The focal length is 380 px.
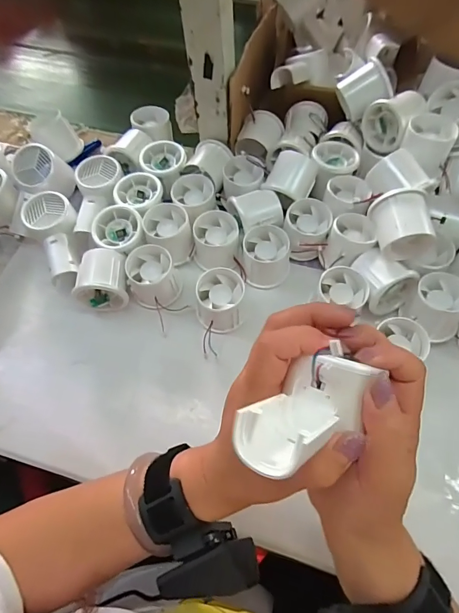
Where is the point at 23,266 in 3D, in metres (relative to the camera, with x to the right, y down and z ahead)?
(-0.258, -0.050, 0.476)

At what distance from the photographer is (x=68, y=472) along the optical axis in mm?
369

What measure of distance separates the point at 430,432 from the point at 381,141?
338 millimetres

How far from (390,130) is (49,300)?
461 mm

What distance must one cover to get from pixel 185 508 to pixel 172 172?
1.241 ft

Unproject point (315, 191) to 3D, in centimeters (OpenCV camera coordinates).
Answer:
(10.5, -14.0, 46.6)

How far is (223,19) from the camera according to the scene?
369mm

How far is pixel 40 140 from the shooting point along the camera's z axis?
508 mm

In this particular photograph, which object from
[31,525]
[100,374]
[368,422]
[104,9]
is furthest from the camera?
[104,9]

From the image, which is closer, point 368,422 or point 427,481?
point 368,422

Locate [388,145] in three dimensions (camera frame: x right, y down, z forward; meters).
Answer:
(0.193, -0.195, 0.462)

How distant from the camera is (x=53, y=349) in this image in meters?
0.437

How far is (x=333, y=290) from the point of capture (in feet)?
1.311

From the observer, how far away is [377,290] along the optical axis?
0.385 metres

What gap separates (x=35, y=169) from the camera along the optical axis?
0.469 meters

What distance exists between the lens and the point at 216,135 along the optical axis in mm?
476

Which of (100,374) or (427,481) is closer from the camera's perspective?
(427,481)

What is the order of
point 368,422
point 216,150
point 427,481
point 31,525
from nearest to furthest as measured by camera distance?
point 368,422
point 31,525
point 427,481
point 216,150

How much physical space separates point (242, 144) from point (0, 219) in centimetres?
32.3

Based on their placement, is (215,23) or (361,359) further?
(215,23)

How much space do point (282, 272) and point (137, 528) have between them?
0.296 m

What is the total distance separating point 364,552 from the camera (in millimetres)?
229

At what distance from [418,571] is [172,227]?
375 millimetres
